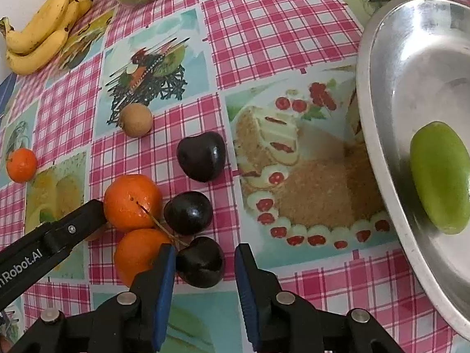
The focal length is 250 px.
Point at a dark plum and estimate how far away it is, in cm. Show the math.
Pixel: (203, 259)
Edge pixels: (200, 236), (200, 288)
Apparent size = 288 − 236 = 52 px
Actual size ≈ 2.6 cm
Distance = focal length × actual size ÷ apparent size = 250 × 2.6 ÷ 52 = 12.5 cm
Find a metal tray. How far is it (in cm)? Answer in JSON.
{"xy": [388, 117], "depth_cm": 10.8}
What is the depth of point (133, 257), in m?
0.122
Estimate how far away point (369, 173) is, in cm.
11.5
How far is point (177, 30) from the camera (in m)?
0.204
